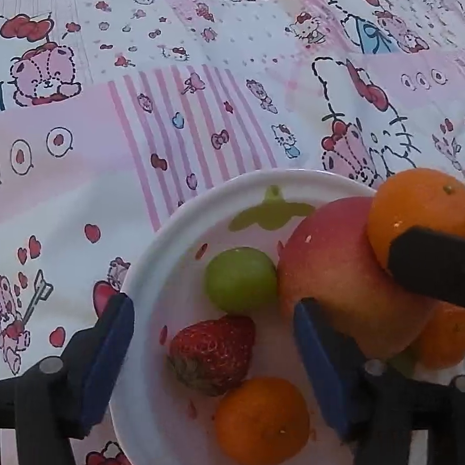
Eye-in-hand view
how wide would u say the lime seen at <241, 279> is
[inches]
1.3 in.
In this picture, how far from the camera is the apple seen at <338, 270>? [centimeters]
11.4 cm.
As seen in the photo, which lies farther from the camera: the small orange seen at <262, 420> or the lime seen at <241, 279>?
The lime.
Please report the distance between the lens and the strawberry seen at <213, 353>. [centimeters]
12.2 cm.
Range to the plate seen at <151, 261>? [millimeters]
141 mm.
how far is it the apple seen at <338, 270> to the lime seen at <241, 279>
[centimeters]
4.5 cm.
